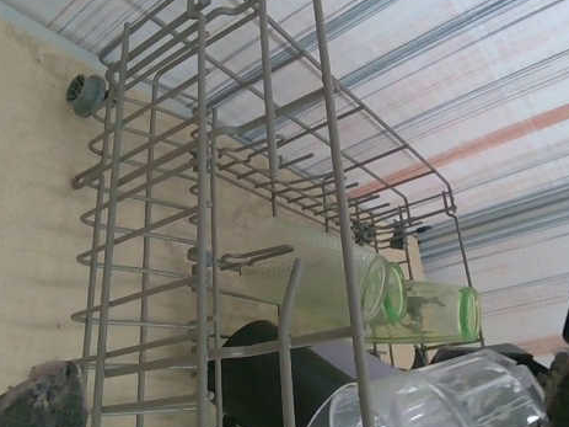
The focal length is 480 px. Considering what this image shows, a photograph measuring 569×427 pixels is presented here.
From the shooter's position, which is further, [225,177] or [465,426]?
[225,177]

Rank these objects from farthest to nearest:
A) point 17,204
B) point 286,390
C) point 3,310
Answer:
point 17,204 > point 3,310 > point 286,390

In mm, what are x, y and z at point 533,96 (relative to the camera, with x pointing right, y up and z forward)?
(327, 153, 609)

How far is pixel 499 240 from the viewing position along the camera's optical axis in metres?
0.954

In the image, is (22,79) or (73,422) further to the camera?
(22,79)

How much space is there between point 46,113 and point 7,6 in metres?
0.103

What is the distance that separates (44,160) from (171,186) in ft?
0.395

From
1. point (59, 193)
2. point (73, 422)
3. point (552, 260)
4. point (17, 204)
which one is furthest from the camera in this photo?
point (552, 260)

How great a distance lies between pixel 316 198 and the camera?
648 millimetres

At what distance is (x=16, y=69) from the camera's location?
0.378 metres

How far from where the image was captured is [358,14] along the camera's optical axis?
0.463 meters

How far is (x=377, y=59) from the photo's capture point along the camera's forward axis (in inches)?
20.69

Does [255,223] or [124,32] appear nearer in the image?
[124,32]

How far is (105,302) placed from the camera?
28.6 centimetres

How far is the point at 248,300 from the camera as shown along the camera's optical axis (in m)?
0.491

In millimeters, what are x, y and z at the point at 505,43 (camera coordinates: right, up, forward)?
(245, 187, 516)

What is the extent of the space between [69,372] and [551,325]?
954mm

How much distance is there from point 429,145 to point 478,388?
53.1cm

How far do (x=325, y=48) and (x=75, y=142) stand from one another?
0.815 ft

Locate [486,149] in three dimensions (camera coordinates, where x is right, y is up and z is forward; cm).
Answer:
(31.3, 9.9, 72.7)

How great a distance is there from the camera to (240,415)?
359mm

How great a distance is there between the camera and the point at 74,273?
14.31 inches

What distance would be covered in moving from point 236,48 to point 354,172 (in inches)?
12.54
